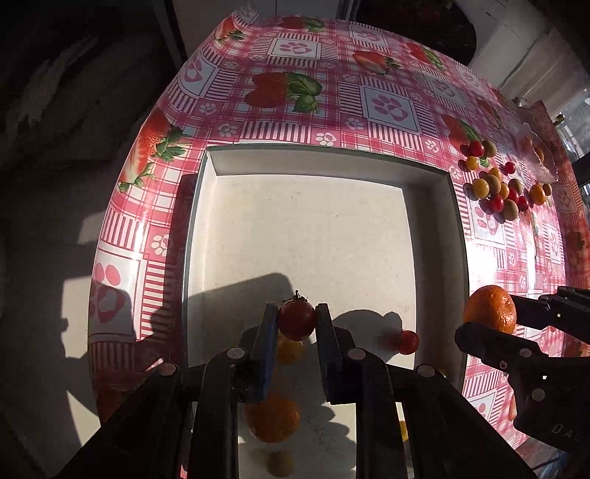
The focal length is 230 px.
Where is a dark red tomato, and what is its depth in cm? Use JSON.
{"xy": [298, 318], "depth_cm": 11.1}
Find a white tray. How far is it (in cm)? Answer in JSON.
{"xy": [361, 231], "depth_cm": 18.2}
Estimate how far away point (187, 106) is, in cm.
18.3
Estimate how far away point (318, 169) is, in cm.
18.3
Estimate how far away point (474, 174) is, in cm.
21.4
